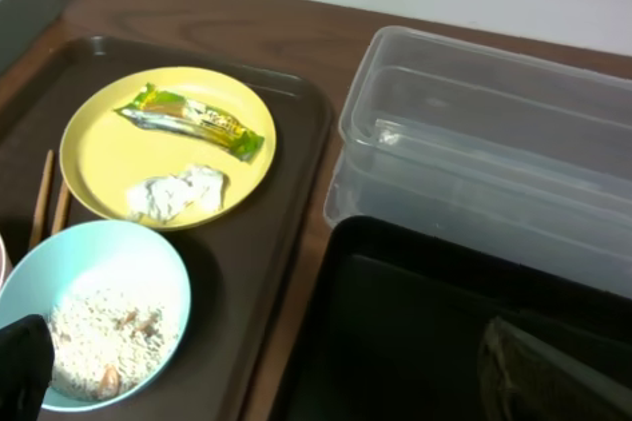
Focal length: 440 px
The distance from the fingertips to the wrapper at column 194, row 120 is 317 mm.
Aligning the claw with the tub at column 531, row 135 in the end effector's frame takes 223 mm right and 29 mm down.
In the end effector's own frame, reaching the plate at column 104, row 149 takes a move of 139 mm left, 49 mm down and 295 mm forward.
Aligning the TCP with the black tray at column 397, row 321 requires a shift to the right.
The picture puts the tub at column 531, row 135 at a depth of 356 mm.
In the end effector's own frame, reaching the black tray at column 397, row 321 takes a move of 96 mm right, 134 mm down and 170 mm forward.
